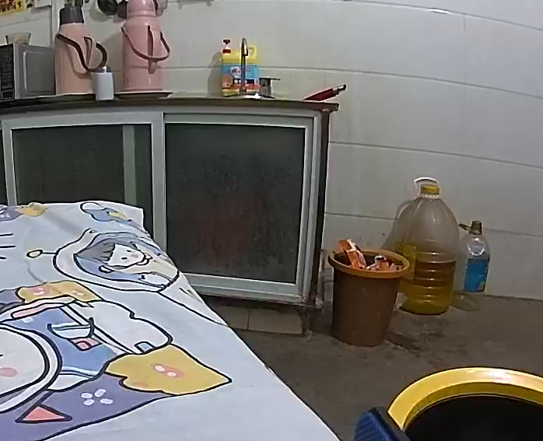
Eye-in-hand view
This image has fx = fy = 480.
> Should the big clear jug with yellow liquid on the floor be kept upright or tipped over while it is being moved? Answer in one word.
Upright
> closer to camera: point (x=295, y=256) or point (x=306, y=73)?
point (x=295, y=256)
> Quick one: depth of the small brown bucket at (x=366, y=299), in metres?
1.47
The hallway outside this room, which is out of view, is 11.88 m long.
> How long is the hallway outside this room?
11.88 m
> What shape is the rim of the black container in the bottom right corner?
Round, like a ring
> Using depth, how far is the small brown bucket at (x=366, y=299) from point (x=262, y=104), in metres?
0.67
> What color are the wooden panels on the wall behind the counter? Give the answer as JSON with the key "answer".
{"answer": "The wall isn't wood-paneled; it is covered in white tiles."}
